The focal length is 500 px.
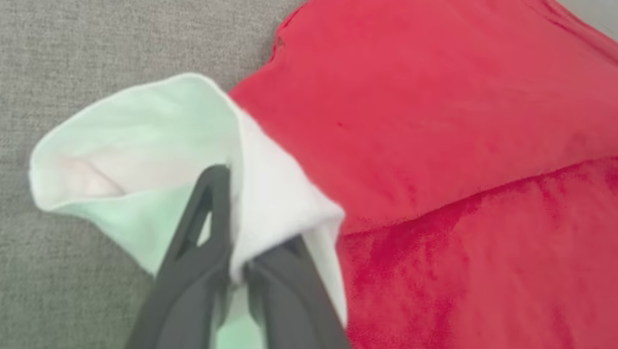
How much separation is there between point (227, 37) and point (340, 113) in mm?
57

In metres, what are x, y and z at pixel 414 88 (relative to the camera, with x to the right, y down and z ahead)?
(0.047, -0.039, 0.226)

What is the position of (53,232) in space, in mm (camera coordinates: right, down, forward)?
(-74, 17, 140)

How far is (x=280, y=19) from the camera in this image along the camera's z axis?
222mm

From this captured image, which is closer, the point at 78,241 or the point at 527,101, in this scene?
the point at 78,241

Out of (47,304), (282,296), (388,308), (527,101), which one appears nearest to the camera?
(282,296)

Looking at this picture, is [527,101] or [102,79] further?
[527,101]

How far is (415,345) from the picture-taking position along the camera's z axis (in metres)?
0.174

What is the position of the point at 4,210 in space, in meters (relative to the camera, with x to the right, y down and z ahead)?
(-0.088, 0.011, 0.136)

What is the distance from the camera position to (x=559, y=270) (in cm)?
21.9

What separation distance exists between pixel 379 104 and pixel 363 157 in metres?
0.035

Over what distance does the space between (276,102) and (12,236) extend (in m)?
0.099

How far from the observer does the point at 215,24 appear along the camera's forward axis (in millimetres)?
202

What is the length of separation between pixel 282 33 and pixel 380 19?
6.1cm

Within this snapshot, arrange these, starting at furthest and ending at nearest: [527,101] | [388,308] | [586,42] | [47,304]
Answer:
[586,42] > [527,101] > [388,308] > [47,304]

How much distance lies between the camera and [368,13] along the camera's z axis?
241 millimetres

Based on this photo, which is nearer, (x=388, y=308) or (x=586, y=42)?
(x=388, y=308)

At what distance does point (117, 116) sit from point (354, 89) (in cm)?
11.4

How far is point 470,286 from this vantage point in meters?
0.191

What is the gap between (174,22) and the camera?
0.193 metres

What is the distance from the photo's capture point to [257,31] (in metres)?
0.211

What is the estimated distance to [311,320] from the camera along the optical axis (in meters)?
0.067

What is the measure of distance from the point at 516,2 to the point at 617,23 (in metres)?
0.133
